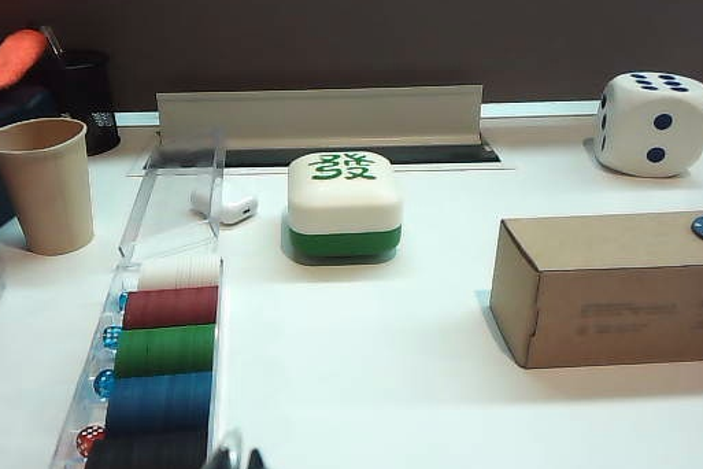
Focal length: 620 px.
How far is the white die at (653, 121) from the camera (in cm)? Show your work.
Actual size ≈ 10.2 cm
Edge pixels: (648, 175), (658, 71)
Apparent size = sqrt((658 - 648)^2 + (175 - 71)^2) = 104 px
Distance from the camera = focal length * actual size / apparent size = 620 * 10.2 / 104 = 60.8 cm
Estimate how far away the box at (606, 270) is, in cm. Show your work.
Actual size ≈ 8.9 cm
Edge pixels: (604, 216), (610, 364)
Apparent size = sqrt((610 - 604)^2 + (364 - 216)^2) = 148 px
Distance from the camera = focal length * actual size / apparent size = 620 * 8.9 / 148 = 37.3 cm
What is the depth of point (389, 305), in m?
0.428
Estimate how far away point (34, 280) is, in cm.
47.3
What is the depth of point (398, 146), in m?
0.693
